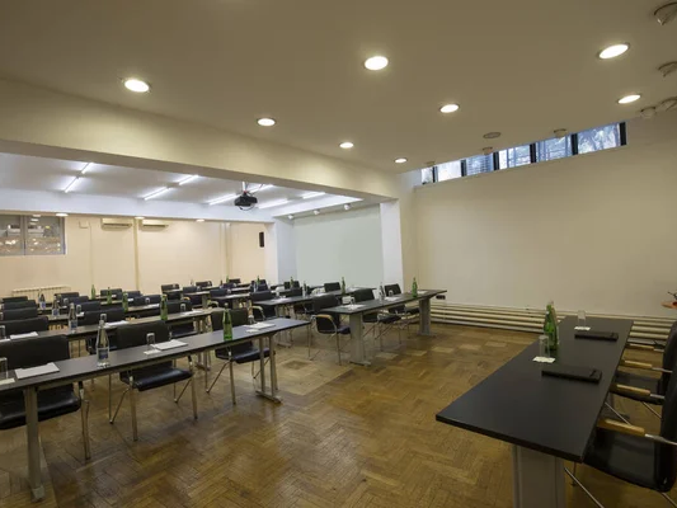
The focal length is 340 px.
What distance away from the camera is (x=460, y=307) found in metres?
6.83

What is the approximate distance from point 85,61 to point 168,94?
68cm

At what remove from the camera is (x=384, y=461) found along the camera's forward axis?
255 centimetres

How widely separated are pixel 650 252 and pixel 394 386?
419 centimetres

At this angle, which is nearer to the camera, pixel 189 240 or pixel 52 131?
pixel 52 131

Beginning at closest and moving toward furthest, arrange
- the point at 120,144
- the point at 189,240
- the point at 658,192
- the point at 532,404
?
1. the point at 532,404
2. the point at 120,144
3. the point at 658,192
4. the point at 189,240

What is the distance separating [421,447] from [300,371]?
224 cm

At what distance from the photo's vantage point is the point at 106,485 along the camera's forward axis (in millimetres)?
2362

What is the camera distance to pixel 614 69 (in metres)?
3.08

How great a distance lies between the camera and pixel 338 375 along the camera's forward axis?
4427 mm

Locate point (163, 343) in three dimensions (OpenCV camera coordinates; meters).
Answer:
(-1.62, 0.83, 3.13)

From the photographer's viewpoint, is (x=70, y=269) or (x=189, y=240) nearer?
(x=70, y=269)

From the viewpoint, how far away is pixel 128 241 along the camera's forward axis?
10.6m

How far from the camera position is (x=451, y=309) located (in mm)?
6933

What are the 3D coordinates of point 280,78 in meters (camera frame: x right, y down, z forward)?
(-0.50, -1.50, 2.93)

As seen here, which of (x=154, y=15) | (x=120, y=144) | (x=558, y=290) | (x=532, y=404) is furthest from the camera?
(x=558, y=290)

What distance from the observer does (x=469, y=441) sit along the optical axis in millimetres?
2816

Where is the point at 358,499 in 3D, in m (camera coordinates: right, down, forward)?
(0.12, 1.53, 2.15)

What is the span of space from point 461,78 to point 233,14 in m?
2.01

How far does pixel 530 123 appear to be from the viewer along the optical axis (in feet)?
14.2

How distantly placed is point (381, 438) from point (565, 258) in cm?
462

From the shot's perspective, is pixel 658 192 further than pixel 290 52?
Yes

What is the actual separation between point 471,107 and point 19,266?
36.8 ft
